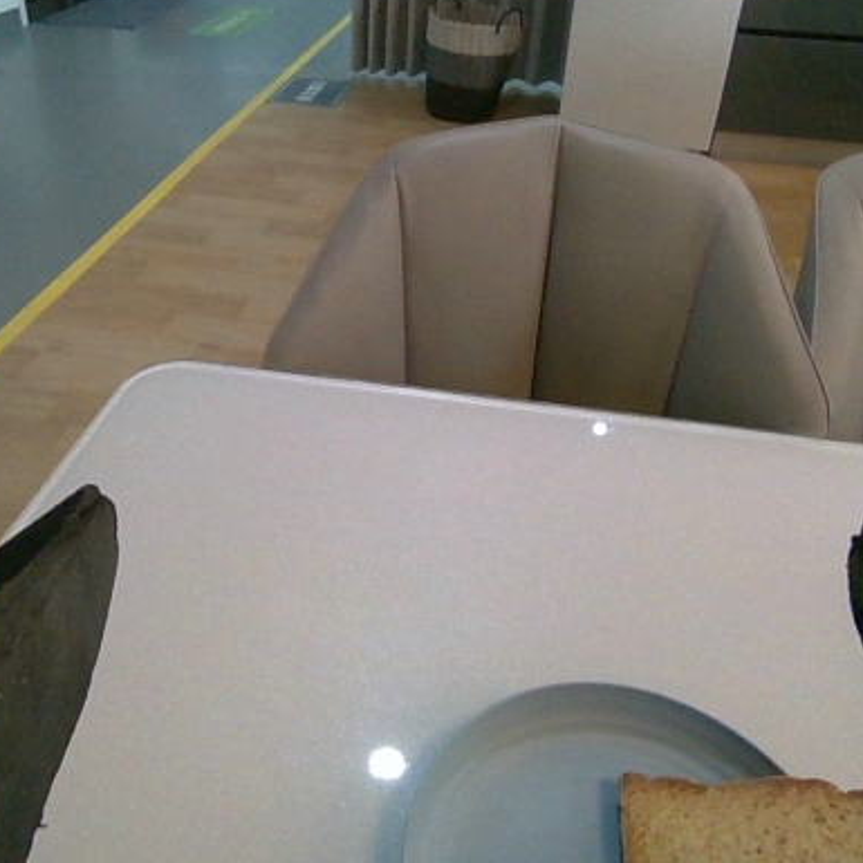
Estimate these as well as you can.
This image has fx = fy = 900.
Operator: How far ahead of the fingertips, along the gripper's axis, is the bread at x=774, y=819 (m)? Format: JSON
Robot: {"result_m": 0.155}
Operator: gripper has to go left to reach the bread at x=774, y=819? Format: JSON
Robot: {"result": false}
